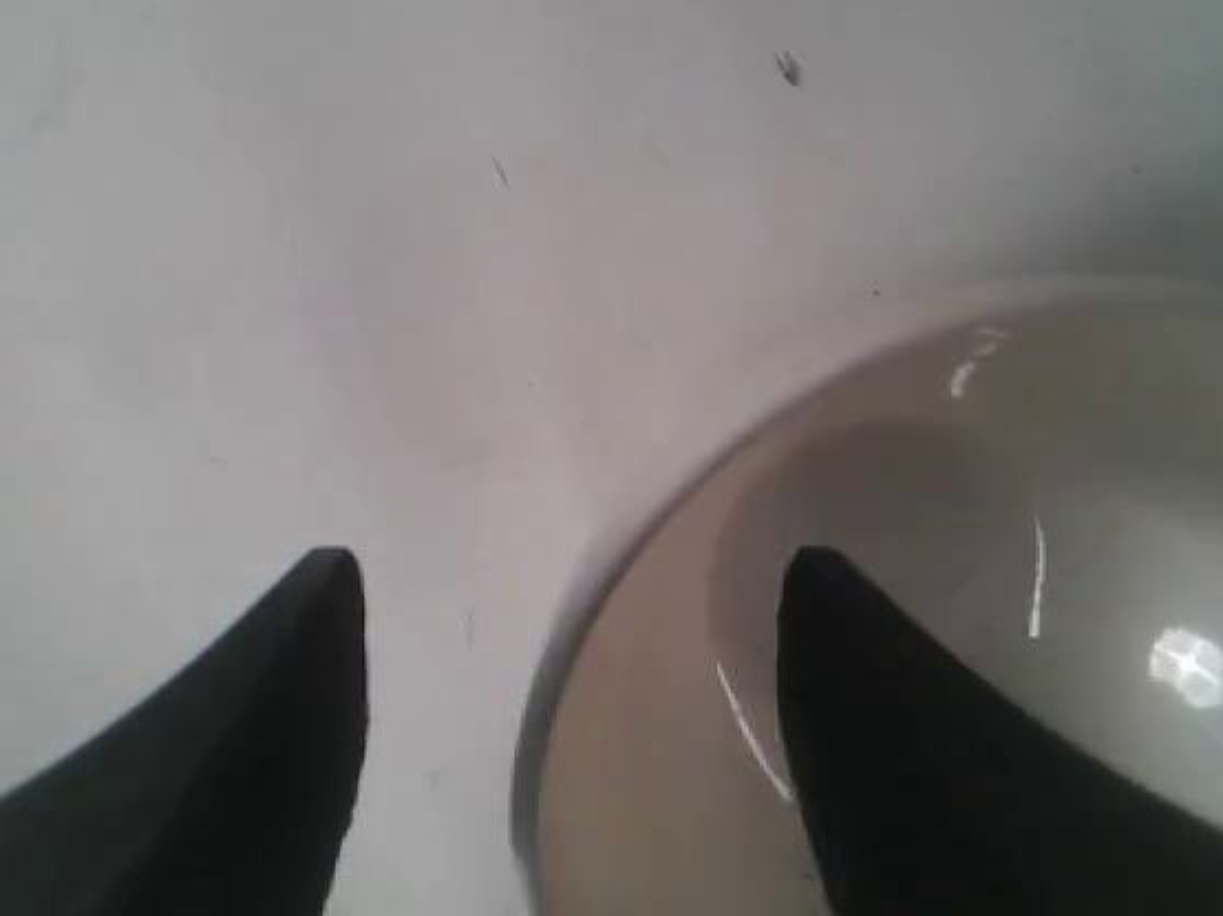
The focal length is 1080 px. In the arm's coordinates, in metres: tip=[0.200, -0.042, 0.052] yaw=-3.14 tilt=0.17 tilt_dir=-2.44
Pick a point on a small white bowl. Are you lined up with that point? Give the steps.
Small white bowl: pixel (961, 519)
Going straight down, the gripper lands at: (536, 491)
Offset right in the picture ~ 0.062 m
Offset up in the picture ~ -0.005 m
Picture right, in the arm's axes = (cos(yaw), sin(yaw)) = (cos(-3.14), sin(-3.14)) = (-1.000, -0.002)
Picture up, in the arm's axes = (-sin(yaw), cos(yaw)) = (0.002, -1.000)
Move = offset right * picture right + offset up * picture up = 0.062 * (-1.000, -0.002) + (-0.005) * (0.002, -1.000) = (-0.062, 0.005) m
New position = tip + move = (0.200, -0.042) + (-0.062, 0.005) = (0.138, -0.037) m
Length of the move = sqrt((-0.062)**2 + 0.005**2) = 0.062 m
Lined up (within 0.02 m)? 0.062 >= 0.02, so no
